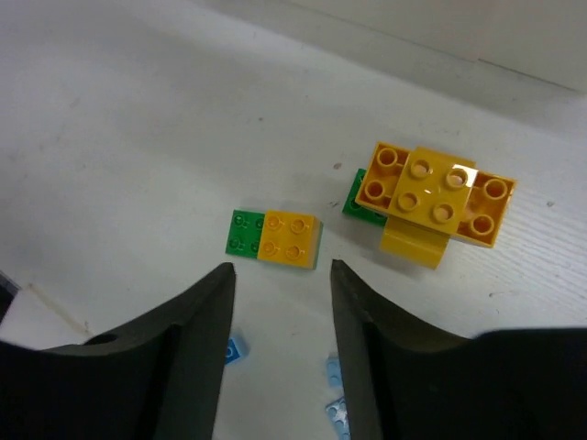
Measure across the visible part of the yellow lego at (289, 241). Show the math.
Physical size ≈ 3.1 cm
Endpoints: (285, 263), (295, 213)
Size in the image = √((295 − 285)² + (263 − 213)²) = 51 px
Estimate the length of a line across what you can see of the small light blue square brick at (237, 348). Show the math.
Physical size ≈ 1.6 cm
Endpoints: (236, 361), (239, 336)
Size in the image = √((239 − 236)² + (361 − 336)²) = 25 px
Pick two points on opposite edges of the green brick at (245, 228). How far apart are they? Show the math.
Physical size ≈ 3.1 cm
Endpoints: (240, 256), (249, 212)
Size in the image = √((249 − 240)² + (256 − 212)²) = 45 px
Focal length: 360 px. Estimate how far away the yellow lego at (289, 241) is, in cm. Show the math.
Distance from the camera = focal length × physical size / size in the image = 360 × 3.1 / 51 = 21.9 cm
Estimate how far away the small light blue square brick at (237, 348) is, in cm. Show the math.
Distance from the camera = focal length × physical size / size in the image = 360 × 1.6 / 25 = 23.0 cm
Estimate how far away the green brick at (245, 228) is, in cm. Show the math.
Distance from the camera = focal length × physical size / size in the image = 360 × 3.1 / 45 = 24.8 cm
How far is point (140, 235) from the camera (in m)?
0.281
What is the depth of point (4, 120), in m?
0.344
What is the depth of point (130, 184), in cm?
29.1
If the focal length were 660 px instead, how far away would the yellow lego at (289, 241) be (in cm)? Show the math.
Distance from the camera = focal length × physical size / size in the image = 660 × 3.1 / 51 = 40.1 cm
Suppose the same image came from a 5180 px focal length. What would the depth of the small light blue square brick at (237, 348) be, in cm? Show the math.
Distance from the camera = focal length × physical size / size in the image = 5180 × 1.6 / 25 = 331.5 cm
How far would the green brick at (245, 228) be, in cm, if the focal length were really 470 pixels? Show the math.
Distance from the camera = focal length × physical size / size in the image = 470 × 3.1 / 45 = 32.4 cm
